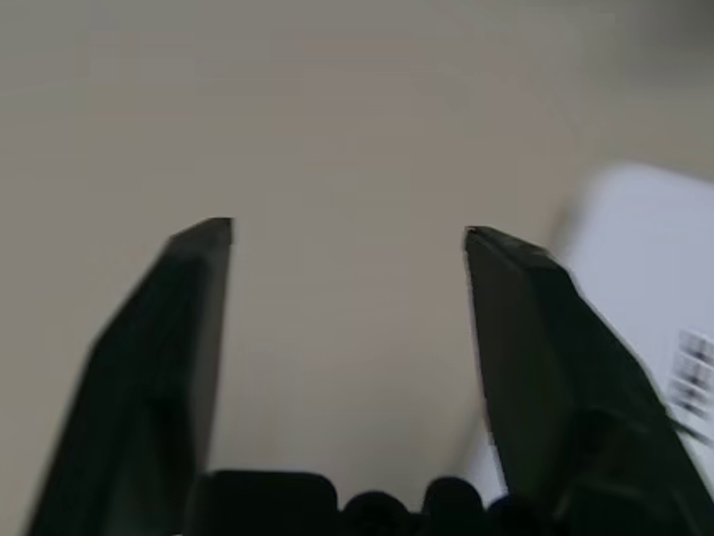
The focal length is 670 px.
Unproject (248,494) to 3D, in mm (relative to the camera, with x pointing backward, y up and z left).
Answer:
(-67, -22, 11)

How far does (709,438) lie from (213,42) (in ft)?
0.933

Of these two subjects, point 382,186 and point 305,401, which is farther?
point 382,186

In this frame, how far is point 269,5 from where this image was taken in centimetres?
36.2

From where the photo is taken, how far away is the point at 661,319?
22.1 centimetres

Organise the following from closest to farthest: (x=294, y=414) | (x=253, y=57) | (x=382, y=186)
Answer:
1. (x=294, y=414)
2. (x=382, y=186)
3. (x=253, y=57)

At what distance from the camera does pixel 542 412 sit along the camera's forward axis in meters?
0.091

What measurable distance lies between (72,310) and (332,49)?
18.2cm

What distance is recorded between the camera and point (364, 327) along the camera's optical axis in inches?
9.00

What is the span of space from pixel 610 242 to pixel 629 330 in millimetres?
36

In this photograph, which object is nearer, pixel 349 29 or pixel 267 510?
pixel 267 510

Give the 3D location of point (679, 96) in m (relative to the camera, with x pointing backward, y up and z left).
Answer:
(-0.292, 0.075, -0.139)

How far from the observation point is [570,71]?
0.307 metres

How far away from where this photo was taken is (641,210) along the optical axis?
0.248m

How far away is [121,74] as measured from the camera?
333 millimetres

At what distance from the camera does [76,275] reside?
252 millimetres

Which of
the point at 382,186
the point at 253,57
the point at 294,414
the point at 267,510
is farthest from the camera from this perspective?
the point at 253,57

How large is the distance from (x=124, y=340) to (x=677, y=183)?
0.227m

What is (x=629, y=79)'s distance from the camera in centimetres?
30.1

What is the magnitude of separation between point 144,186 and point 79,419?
0.221 meters

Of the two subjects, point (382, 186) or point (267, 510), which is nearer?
point (267, 510)

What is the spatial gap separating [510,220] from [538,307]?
0.533ft

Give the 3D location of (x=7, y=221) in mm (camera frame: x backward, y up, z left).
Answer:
(-272, 20, 150)
